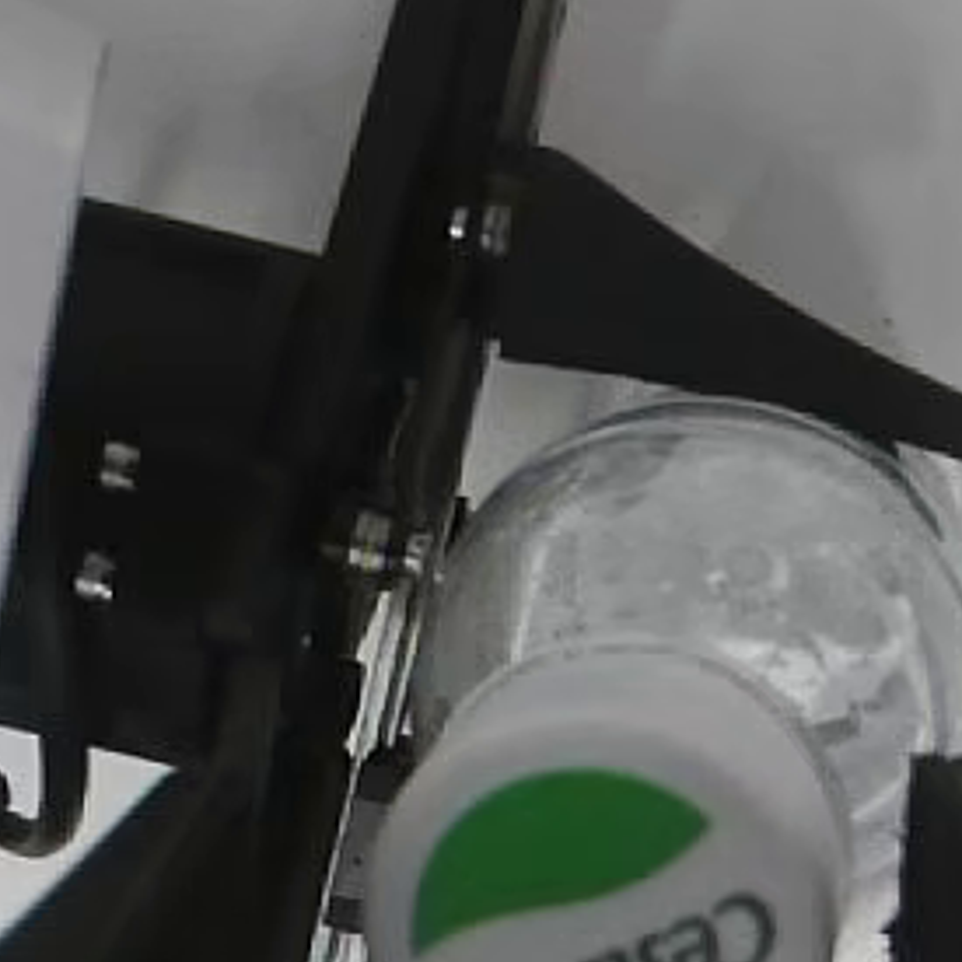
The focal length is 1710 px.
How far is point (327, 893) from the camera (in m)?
0.22
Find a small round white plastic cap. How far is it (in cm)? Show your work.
Position in the image: (613, 851)
Edge pixels: (376, 859), (834, 942)
Size in the image = sqrt((834 - 376)**2 + (942 - 859)**2) = 465 px
True size ~ 3.0 cm
Distance from the camera = focal length * true size / size in the image = 1710 * 3.0 / 465 = 11.0 cm
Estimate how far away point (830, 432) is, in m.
0.19
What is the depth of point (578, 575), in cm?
16.9
